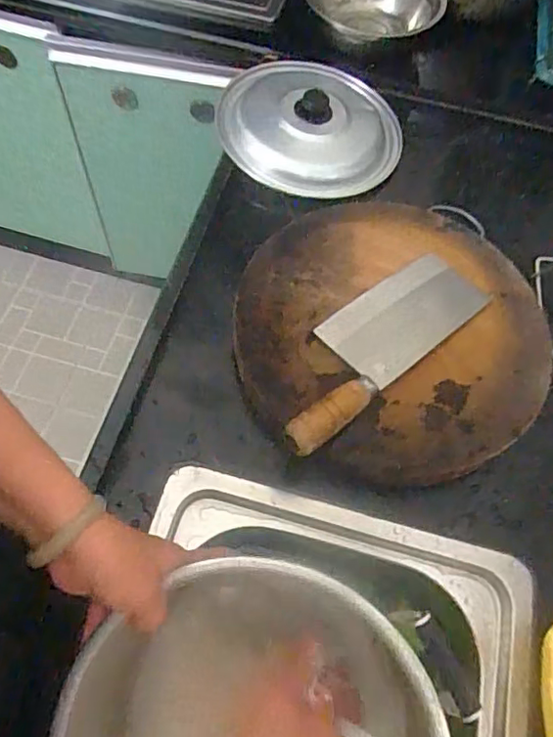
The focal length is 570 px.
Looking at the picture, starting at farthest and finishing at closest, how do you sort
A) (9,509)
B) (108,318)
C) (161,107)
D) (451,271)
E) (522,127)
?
(108,318) > (161,107) > (522,127) > (451,271) > (9,509)

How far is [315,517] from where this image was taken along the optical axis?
0.578 metres

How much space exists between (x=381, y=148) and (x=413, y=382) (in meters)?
0.392

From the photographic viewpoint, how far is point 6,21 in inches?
37.72

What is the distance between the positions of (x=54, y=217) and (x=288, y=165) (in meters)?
0.917

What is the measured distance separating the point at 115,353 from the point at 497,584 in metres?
1.156

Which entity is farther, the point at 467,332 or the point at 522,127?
the point at 522,127

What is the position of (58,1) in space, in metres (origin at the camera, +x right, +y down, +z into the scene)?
(-0.357, -0.601, 0.924)

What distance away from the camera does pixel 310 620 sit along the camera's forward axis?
51.2 cm

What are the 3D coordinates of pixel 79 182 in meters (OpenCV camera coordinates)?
(-0.459, -0.435, 1.321)

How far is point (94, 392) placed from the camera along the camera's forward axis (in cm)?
145.9

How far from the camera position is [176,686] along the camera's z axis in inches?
19.51

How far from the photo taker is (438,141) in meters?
0.964

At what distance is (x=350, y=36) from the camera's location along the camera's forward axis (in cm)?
86.2

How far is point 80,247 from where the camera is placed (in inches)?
60.09

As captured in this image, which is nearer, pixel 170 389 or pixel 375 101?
pixel 170 389

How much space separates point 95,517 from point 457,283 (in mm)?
481

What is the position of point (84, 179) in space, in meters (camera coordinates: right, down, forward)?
(-0.443, -0.437, 1.307)

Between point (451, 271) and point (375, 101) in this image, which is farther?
point (375, 101)

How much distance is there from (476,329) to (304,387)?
0.203m

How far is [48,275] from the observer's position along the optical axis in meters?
1.620

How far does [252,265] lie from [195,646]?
406mm

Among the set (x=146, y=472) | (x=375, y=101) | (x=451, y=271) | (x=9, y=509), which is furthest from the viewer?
(x=375, y=101)
